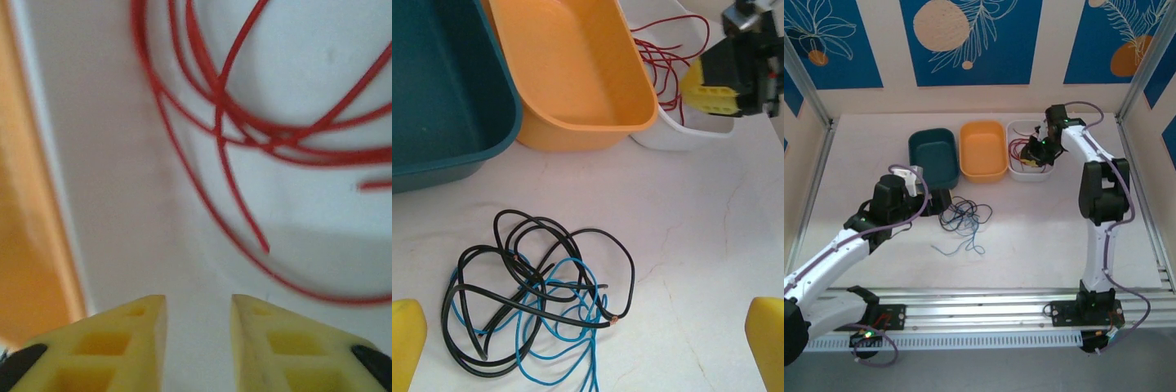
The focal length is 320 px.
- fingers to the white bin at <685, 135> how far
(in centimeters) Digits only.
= 31.6
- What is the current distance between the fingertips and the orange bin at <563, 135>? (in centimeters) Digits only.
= 20.3
